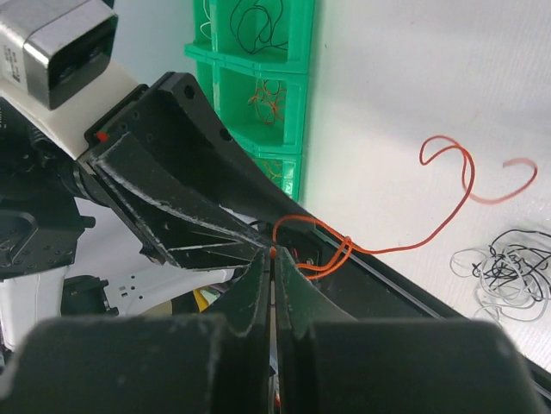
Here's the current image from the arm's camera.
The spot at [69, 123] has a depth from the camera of 16.3 centimetres.
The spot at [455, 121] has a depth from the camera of 34.5 centimetres.
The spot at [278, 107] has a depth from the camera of 58.2 centimetres.
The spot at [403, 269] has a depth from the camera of 45.7 centimetres.
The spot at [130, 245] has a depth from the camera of 80.6 centimetres.
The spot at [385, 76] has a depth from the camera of 39.9 centimetres.
